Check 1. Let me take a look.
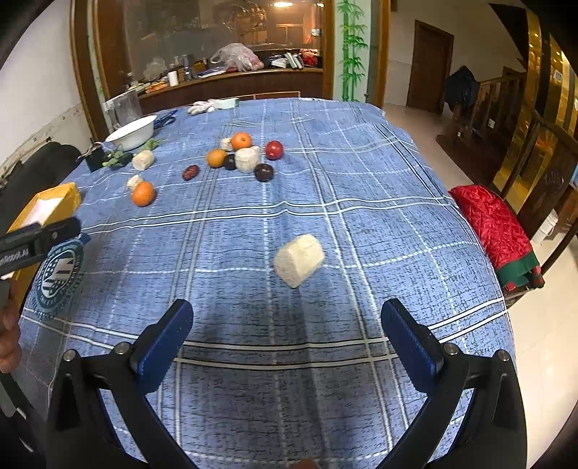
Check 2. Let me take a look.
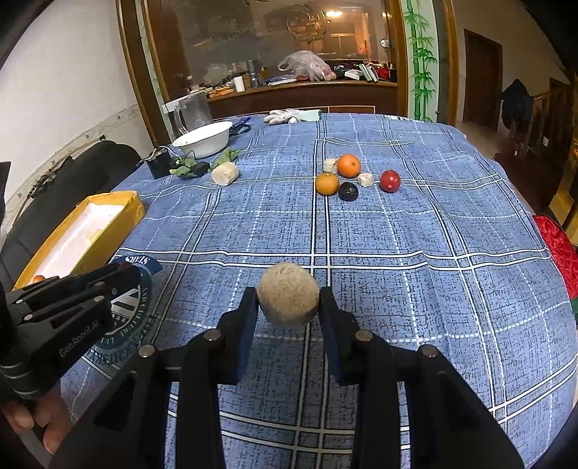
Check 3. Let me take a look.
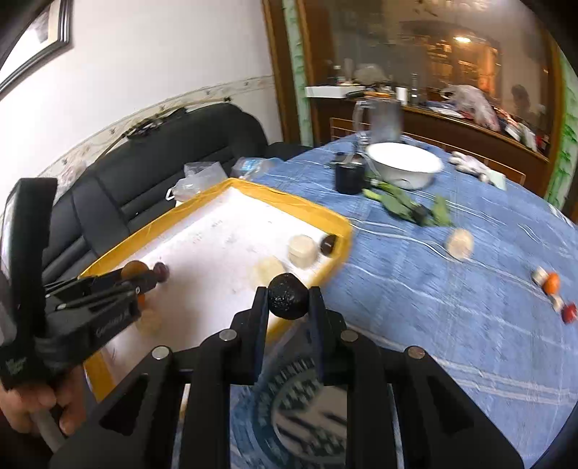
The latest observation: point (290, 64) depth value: 42in
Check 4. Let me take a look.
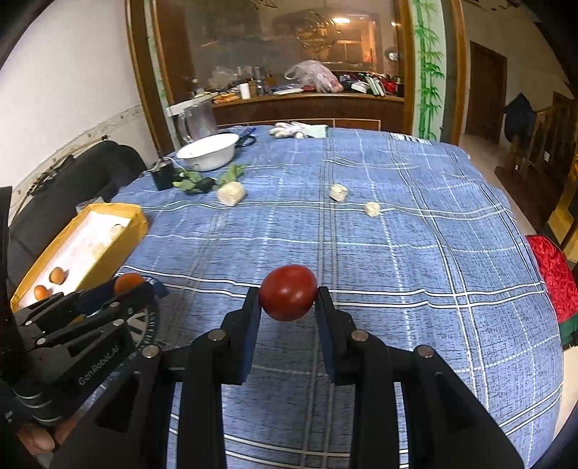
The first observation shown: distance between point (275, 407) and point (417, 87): 190in
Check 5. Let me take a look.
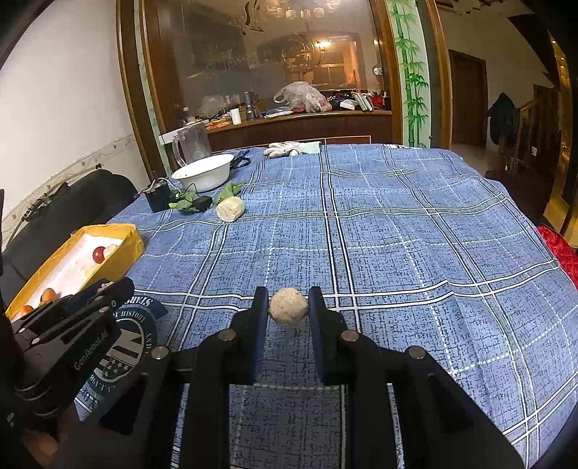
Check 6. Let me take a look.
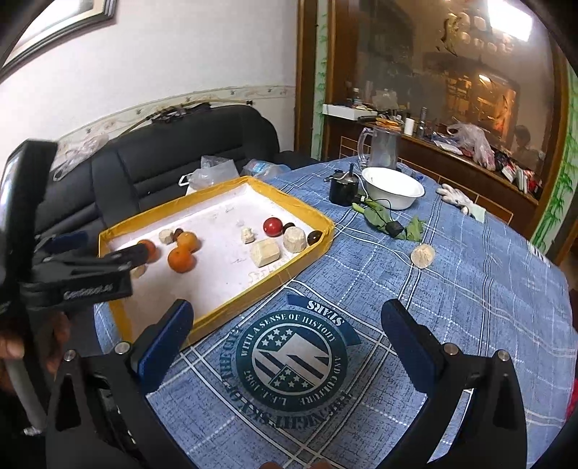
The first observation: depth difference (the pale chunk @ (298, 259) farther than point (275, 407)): 2in
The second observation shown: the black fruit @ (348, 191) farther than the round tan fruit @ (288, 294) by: 6in
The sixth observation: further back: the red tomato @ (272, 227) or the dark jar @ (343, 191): the dark jar
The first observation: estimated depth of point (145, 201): 10in
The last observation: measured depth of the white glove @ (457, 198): 19in
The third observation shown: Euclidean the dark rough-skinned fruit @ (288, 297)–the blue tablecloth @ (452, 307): 8in
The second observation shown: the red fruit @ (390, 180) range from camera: 10in
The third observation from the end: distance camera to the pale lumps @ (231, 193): 13in
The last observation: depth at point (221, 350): 8in
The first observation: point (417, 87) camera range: 116in
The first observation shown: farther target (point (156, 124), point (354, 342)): point (156, 124)
